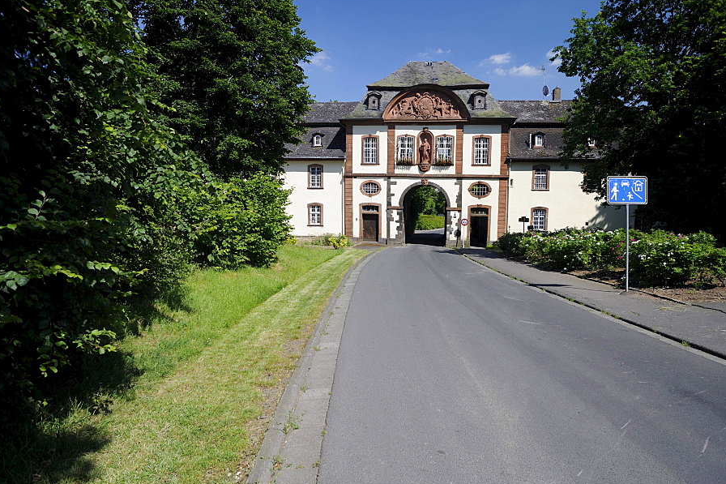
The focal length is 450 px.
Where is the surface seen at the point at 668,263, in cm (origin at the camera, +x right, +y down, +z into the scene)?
(729, 50, 1074)

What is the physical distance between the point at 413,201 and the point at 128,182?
57727 millimetres

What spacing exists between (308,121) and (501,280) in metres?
33.5

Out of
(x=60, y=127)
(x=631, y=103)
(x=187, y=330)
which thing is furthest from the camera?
(x=631, y=103)

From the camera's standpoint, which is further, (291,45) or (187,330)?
(291,45)

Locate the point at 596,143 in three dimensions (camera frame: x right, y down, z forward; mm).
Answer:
(11503, -4825, 22110)

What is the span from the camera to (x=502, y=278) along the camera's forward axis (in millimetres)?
15199

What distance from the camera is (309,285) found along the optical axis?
43.4ft

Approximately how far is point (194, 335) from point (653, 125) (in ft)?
62.1

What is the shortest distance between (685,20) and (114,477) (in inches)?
949

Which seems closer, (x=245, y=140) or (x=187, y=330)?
(x=187, y=330)

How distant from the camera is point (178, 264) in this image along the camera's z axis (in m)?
9.42

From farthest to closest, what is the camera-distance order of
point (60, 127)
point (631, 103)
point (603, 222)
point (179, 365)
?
point (603, 222), point (631, 103), point (179, 365), point (60, 127)

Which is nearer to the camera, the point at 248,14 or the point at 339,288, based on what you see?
the point at 339,288

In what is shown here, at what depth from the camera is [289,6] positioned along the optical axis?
1790 cm

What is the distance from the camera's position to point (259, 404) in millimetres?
4639

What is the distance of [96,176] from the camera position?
4.07 meters

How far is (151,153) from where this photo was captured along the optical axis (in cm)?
518

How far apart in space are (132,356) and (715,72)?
59.6 feet

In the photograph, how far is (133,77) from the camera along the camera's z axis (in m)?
4.37

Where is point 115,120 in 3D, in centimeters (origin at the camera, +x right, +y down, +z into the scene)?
(-238, -117, 443)

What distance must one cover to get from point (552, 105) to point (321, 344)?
40.5m

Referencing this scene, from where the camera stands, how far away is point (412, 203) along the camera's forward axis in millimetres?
60564
